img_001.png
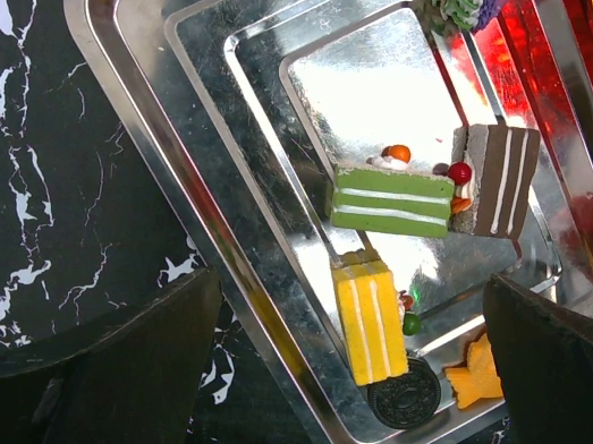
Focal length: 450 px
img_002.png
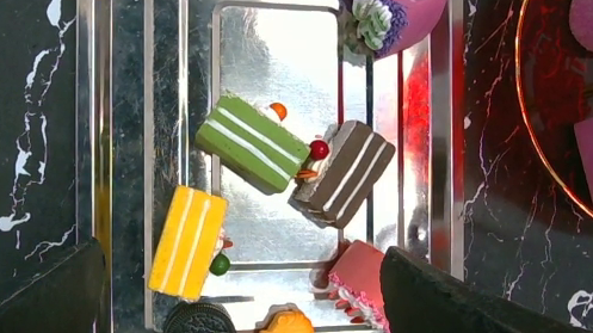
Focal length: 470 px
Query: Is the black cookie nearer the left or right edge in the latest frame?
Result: left
